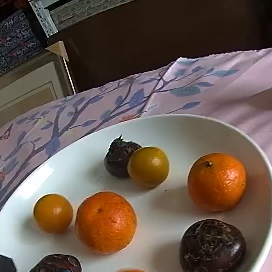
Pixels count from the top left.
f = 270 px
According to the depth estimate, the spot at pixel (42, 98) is 121.5 cm from the camera.
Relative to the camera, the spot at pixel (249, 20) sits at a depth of 91.1 cm.
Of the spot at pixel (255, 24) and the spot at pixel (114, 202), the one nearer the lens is the spot at pixel (114, 202).
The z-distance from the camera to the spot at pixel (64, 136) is 43.9 cm.
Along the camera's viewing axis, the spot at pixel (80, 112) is 48.8 cm out.
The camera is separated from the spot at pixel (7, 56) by 131.7 cm.
